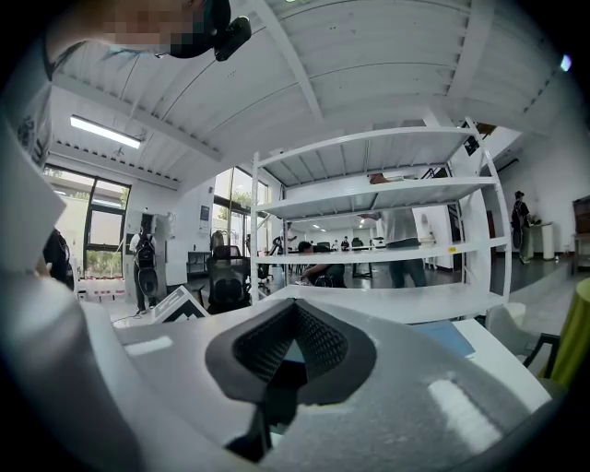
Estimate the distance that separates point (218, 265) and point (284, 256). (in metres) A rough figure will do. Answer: My estimate is 1.0 m.
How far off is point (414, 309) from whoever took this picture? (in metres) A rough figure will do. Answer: Roughly 0.7 m from the viewpoint.
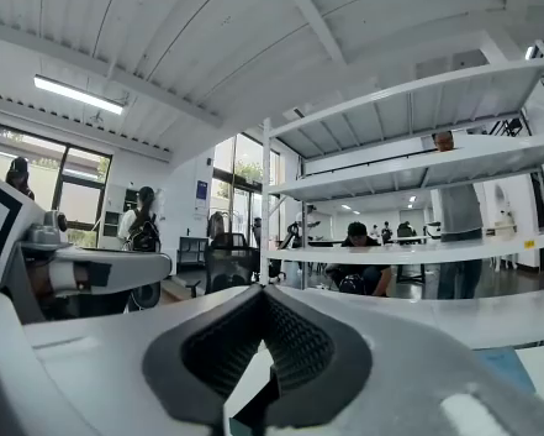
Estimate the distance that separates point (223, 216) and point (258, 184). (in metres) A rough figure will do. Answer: My estimate is 1.7 m.
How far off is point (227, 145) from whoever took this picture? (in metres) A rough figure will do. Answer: Roughly 5.1 m from the viewpoint.
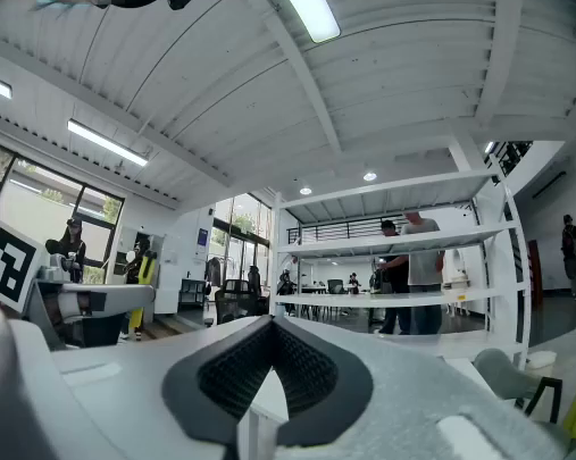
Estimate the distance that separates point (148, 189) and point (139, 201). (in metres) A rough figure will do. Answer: My estimate is 0.3 m.
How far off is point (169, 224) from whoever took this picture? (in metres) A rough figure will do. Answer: Roughly 3.5 m from the viewpoint.
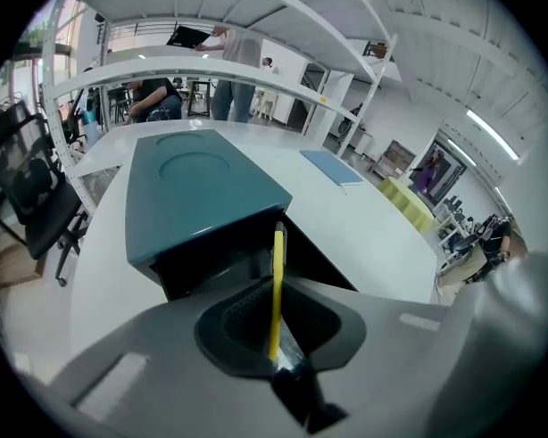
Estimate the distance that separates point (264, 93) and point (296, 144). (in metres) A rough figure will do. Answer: My estimate is 3.0 m.
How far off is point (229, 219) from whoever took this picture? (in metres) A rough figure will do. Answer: Roughly 0.1 m from the viewpoint.
